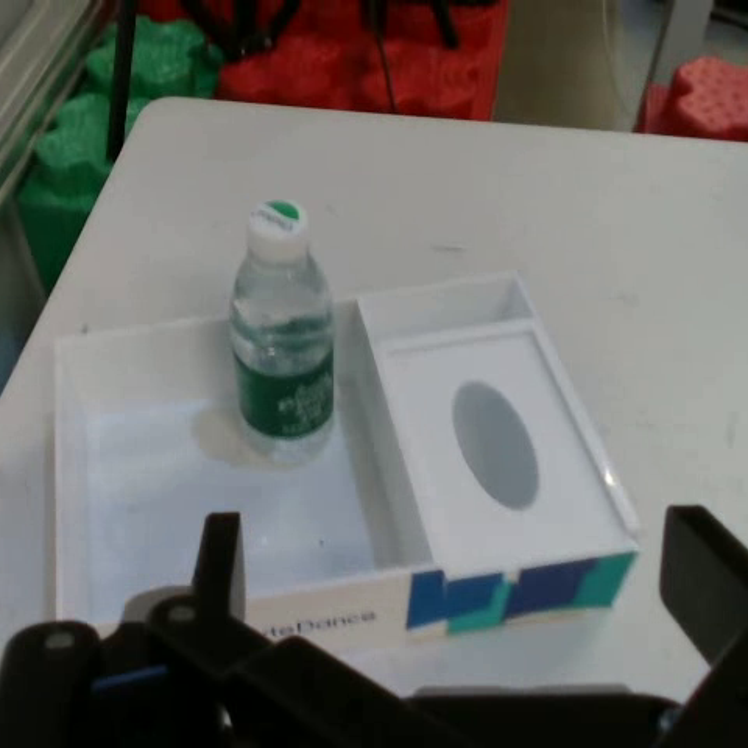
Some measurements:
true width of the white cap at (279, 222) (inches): 1.2
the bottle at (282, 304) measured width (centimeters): 5.8
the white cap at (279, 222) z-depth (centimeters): 48.6
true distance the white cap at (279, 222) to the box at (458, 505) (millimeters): 177
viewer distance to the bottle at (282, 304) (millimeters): 512
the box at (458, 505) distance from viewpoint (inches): 19.7
